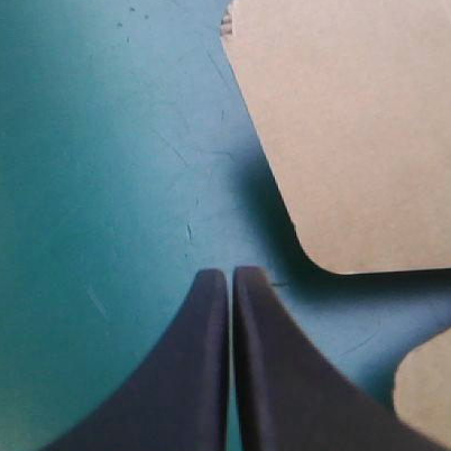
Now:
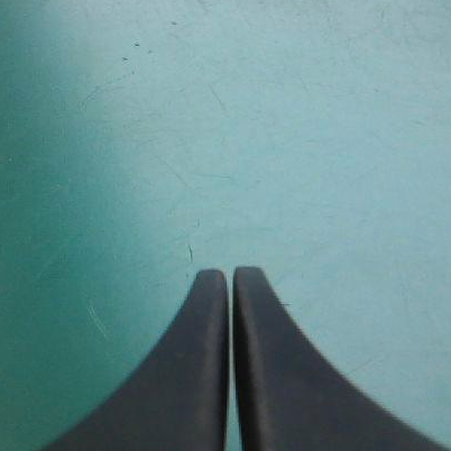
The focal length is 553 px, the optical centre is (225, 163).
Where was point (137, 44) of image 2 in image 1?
[133, 8]
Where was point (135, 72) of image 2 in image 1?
[131, 39]
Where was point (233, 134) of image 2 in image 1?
[233, 107]
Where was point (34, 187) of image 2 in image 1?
[30, 163]
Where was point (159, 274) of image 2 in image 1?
[158, 253]
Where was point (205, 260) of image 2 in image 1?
[204, 241]
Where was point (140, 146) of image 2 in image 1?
[138, 120]
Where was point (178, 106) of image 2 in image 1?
[176, 76]
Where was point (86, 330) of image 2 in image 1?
[87, 309]
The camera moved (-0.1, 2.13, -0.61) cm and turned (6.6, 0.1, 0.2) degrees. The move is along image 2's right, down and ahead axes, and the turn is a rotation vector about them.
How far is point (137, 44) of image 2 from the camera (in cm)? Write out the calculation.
Match in image 1: (133, 8)
Lens distortion: small
Corrected for the turn = (133, 8) rotated by (-6.6, -0.1, -0.2) degrees = (134, 75)
Shift in y = 75 − 44 = 31 px
Pixels from centre = 75 − 163 = -88 px
Depth = (focal length × move down − pixels from centre × move ahead) ÷ shift = (553 × 2.13 − (-88) × (-0.61)) ÷ 31 = (1177.89 − 53.68) ÷ 31 = 1124.21 ÷ 31 = 36.3 cm
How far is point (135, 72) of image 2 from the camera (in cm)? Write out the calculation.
Match in image 1: (131, 39)
Lens distortion: small
Corrected for the turn = (131, 39) rotated by (-6.6, -0.1, -0.2) degrees = (131, 105)
Shift in y = 105 − 72 = 33 px
Pixels from centre = 105 − 163 = -58 px
Depth = (focal length × move down − pixels from centre × move ahead) ÷ shift = (553 × 2.13 − (-58) × (-0.61)) ÷ 33 = (1177.89 − 35.38) ÷ 33 = 1142.51 ÷ 33 = 34.6 cm
